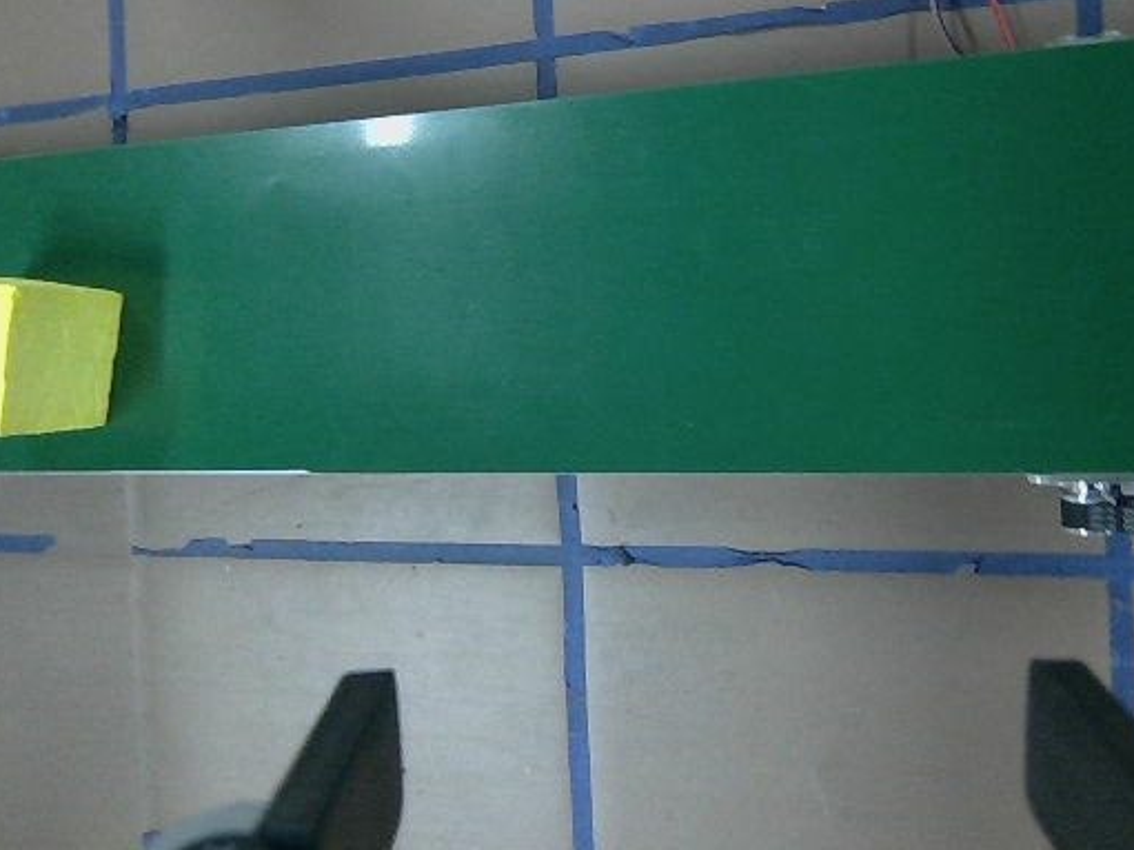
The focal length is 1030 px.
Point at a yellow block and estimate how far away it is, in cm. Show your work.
Pixel: (14, 353)
Endpoints: (8, 436), (21, 279)
Span in the image = √((21 − 8)² + (436 − 279)²) = 158 px
Actual span ≈ 6.5 cm
Distance from the camera = focal length × actual span / span in the image = 1030 × 6.5 / 158 = 42.4 cm
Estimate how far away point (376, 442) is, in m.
0.433
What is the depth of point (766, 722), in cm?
46.7
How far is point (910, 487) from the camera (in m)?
0.448
